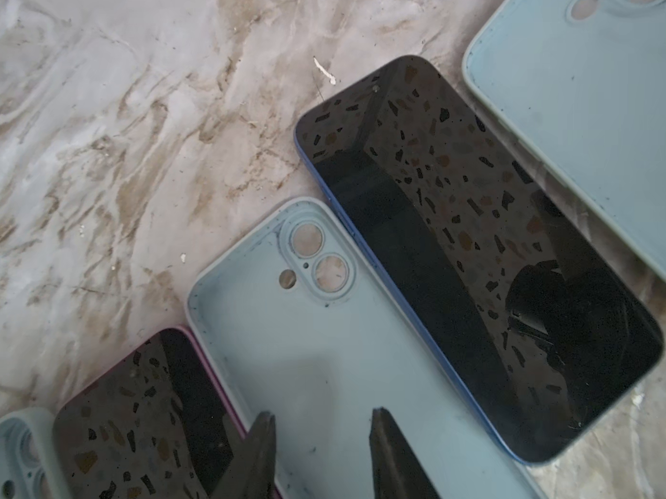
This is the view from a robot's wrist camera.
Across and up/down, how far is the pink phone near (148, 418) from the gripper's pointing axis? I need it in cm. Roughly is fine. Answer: left: 7 / down: 3
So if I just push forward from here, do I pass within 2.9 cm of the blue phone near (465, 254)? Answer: no
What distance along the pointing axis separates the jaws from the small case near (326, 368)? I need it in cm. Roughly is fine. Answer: 4
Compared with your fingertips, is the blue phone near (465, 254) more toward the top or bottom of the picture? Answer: top
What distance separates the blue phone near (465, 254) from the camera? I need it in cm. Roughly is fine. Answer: 13
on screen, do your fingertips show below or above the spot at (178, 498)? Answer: above
